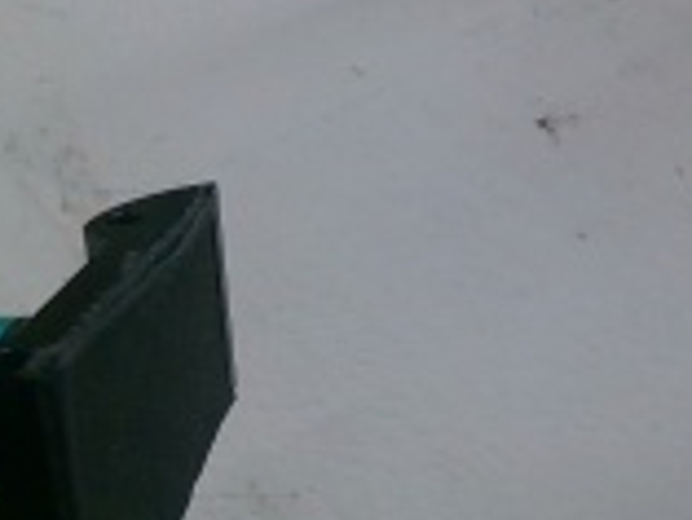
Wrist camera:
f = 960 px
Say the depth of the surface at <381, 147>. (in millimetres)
257 mm
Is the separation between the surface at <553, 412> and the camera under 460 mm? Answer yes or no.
yes
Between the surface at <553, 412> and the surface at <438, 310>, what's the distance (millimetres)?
36 mm
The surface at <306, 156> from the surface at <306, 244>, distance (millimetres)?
33 mm
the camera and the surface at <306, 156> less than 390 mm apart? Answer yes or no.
yes
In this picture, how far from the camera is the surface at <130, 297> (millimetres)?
83 mm
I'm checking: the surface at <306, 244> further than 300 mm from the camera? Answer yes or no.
no
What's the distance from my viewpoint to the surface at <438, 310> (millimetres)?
217 mm
